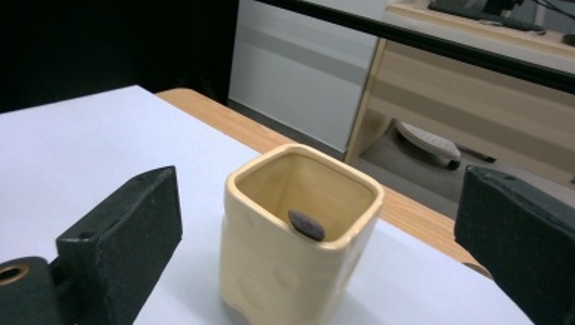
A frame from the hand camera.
What depth does the camera see the cup at pixel x=296, y=278 at? Use inches. 6.8
Could you work out the distance between point x=207, y=141 and the cup at pixel x=296, y=278? Use inches. 11.5
How much distance separates the camera from point x=207, y=141? Use inches. 16.9
Estimate how far from the lens point x=492, y=306 is. Use inches. 11.0
From this vantage point, how far off is point x=80, y=63? Use inches. 46.3
Which has more distance from the camera: point x=242, y=169 or point x=73, y=54? point x=73, y=54
Which one is closer to the lens, point x=300, y=322 or point x=125, y=312, in this image? point x=125, y=312
